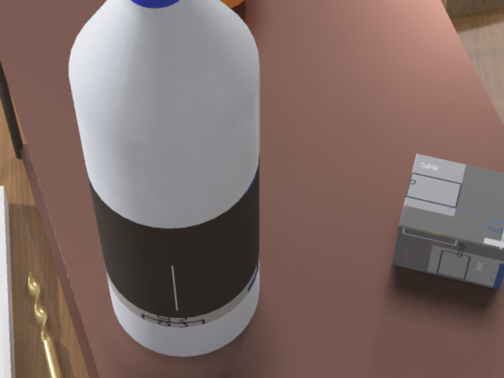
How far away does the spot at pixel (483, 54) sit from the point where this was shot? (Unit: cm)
approximately 129.0 centimeters

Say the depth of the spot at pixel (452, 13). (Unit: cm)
approximately 130.5 centimeters

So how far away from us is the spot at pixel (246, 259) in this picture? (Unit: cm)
approximately 82.4 centimeters

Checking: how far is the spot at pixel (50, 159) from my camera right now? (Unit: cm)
approximately 95.3 centimeters

